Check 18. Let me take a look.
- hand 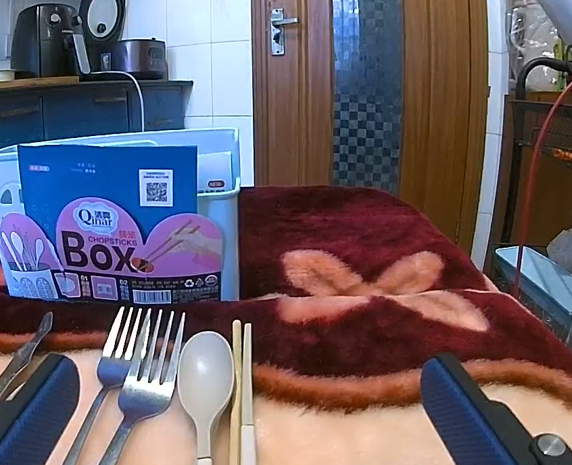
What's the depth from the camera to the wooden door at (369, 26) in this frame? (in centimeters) 132.8
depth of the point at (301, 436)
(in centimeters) 16.3
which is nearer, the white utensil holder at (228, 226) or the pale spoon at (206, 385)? pale spoon
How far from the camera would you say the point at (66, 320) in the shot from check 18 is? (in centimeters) 23.8
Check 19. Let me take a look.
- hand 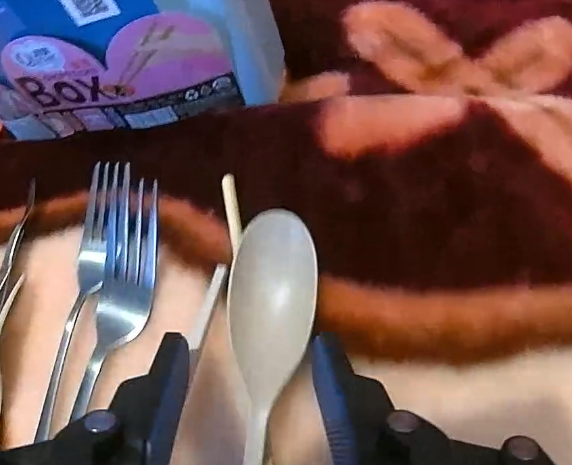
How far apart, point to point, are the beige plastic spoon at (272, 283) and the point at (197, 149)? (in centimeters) 8.1
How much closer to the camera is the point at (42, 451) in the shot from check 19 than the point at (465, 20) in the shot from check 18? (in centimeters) 117.1
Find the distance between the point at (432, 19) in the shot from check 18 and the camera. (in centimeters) 126.7
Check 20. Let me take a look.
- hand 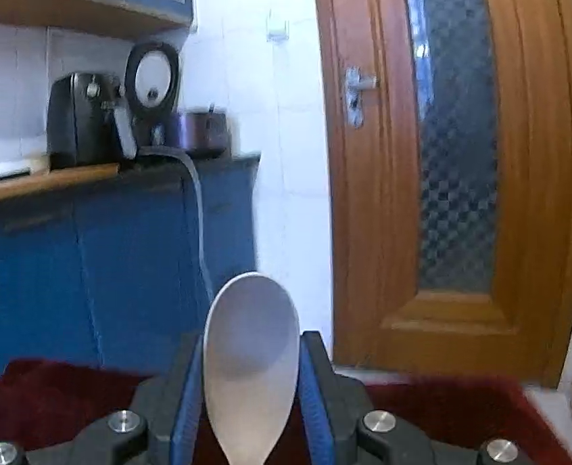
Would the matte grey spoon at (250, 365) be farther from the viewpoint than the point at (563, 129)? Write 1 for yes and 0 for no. 0
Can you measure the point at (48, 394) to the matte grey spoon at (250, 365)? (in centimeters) 36.1
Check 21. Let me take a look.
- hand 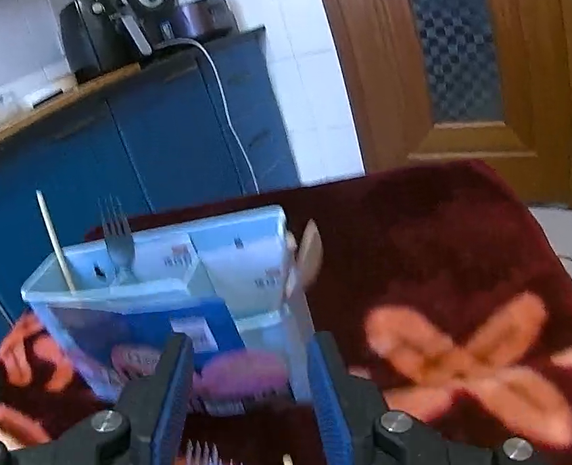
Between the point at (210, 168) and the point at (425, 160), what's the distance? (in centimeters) 76.7
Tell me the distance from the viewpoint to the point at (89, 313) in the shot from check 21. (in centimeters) 21.4
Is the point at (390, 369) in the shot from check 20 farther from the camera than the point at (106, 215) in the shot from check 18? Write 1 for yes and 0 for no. 1
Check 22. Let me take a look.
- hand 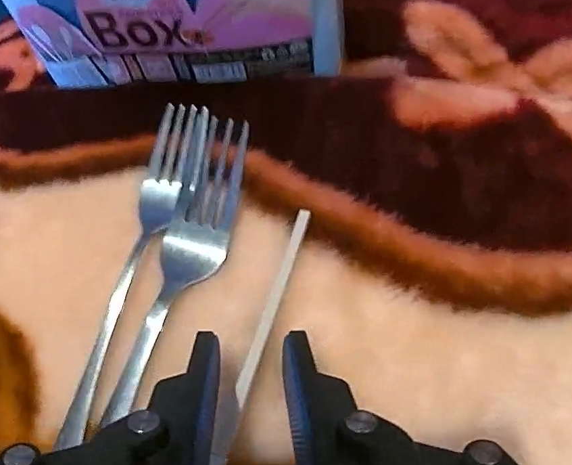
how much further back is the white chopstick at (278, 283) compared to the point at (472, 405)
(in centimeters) 2.8
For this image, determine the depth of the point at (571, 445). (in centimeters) 9.8
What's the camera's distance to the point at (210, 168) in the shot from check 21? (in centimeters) 123.7
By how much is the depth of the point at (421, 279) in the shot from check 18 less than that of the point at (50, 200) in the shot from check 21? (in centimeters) 43.8
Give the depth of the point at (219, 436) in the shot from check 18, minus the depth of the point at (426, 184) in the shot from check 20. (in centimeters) -107.4
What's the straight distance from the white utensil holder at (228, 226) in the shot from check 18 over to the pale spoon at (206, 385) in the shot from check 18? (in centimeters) 11.9
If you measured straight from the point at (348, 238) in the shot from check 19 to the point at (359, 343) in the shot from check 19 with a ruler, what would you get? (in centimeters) 3.8
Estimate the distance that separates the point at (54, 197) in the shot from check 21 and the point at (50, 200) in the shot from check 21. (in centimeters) 0.9
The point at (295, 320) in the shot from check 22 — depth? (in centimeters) 13.3
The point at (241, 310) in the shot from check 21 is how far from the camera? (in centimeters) 29.2
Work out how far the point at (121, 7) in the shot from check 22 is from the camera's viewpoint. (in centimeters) 15.8
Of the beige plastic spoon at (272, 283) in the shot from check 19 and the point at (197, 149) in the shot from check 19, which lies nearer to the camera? beige plastic spoon at (272, 283) in the shot from check 19
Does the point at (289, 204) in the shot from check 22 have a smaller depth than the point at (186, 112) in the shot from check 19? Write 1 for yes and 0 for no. 1
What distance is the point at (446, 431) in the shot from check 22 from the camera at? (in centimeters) 10.9
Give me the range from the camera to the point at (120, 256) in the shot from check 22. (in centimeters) 15.4
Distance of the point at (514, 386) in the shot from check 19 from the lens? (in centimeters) 10.8
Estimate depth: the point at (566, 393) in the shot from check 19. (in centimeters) 10.1
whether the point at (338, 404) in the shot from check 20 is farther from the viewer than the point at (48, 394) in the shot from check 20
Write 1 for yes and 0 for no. 0
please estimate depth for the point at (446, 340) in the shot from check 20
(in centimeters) 129.7
